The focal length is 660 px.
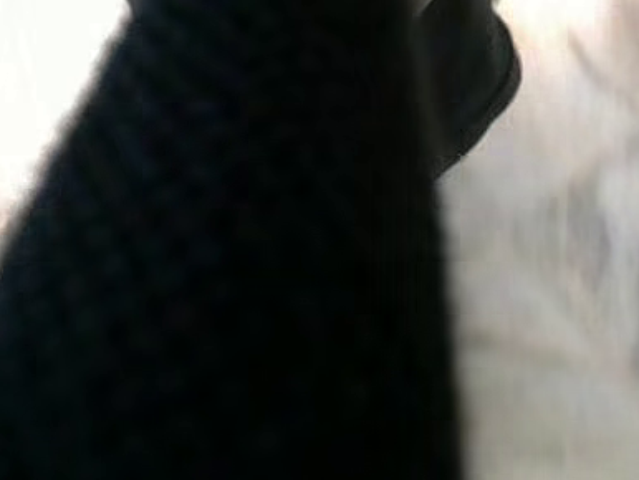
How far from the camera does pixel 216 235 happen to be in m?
0.071

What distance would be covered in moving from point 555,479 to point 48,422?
59.8cm

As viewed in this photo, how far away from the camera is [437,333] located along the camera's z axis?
0.081 m

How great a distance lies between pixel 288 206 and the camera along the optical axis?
73 millimetres

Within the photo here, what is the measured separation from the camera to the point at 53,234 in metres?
0.076

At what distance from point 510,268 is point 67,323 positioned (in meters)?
0.549

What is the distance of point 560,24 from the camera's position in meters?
0.569

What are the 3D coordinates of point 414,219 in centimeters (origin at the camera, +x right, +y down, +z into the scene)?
(1.1, -0.3, 8.2)

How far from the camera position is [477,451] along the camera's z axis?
59.4cm

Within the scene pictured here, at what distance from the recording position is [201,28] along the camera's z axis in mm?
79

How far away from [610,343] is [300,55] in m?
0.569

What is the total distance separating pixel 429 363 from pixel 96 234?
4.1cm

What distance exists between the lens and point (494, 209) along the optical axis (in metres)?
0.583

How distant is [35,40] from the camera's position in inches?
24.26

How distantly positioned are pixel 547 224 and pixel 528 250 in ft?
0.089

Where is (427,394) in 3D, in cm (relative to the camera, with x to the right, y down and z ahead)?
(1.2, 1.7, 7.5)

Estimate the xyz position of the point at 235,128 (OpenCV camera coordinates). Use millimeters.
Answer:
(-10, -13, 75)

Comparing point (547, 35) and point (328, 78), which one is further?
point (547, 35)

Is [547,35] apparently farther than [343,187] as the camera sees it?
Yes

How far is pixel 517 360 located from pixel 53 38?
524 millimetres

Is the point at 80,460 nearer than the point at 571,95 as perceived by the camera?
Yes
